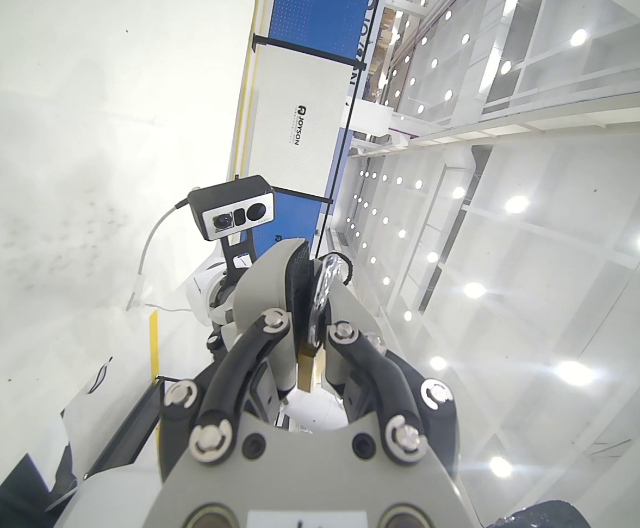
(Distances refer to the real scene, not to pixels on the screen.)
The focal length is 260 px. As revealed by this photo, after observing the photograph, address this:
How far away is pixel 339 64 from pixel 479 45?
3584mm

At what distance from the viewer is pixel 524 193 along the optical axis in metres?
3.95

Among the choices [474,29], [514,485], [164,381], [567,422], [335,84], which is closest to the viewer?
[164,381]

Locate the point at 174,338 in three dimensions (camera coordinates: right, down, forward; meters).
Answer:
(-1.327, 0.680, 2.316)

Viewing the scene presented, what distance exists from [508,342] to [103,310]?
5115 millimetres

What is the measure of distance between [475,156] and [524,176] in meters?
1.18

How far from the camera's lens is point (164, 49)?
28.0cm

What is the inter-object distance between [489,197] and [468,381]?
3.22m

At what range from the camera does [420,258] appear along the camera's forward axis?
19.401 feet

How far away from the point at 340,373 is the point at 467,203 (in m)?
5.80

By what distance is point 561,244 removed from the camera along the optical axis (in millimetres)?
3549

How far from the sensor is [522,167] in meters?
4.00

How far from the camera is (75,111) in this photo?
194 millimetres

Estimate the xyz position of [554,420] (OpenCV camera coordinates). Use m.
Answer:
(3.418, 2.281, 3.552)

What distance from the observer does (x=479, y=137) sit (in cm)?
456.0

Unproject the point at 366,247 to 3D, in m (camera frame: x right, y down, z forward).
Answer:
(1.387, -0.484, 7.768)

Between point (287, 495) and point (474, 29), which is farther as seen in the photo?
point (474, 29)

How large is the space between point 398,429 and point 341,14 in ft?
10.46

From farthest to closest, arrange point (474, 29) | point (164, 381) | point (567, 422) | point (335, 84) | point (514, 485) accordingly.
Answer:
point (474, 29), point (514, 485), point (567, 422), point (335, 84), point (164, 381)

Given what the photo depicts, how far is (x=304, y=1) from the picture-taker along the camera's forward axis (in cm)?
221.4

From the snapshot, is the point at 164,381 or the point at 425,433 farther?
the point at 164,381

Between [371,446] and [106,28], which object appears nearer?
[371,446]

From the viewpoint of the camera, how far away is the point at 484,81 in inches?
163.30
